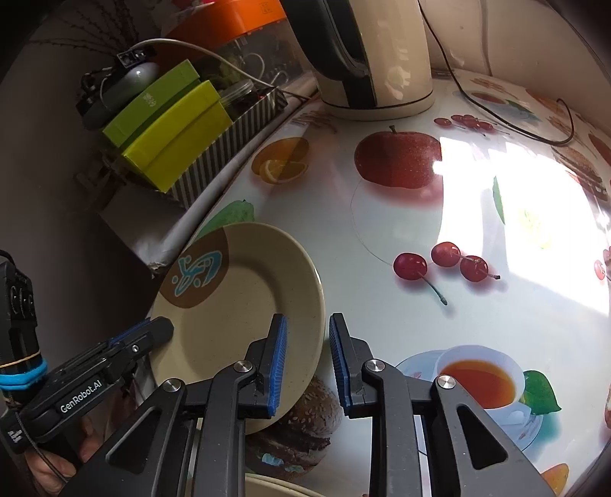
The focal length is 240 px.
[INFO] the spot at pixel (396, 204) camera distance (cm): 15.4
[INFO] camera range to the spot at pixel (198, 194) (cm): 25.6
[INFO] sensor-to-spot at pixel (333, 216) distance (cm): 16.8
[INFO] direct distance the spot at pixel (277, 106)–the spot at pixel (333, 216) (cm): 23.7
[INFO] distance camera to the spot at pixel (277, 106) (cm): 29.1
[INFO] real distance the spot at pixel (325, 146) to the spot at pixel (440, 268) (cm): 15.6
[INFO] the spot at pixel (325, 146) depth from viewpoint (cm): 21.1
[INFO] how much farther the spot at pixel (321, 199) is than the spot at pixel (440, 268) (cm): 5.6
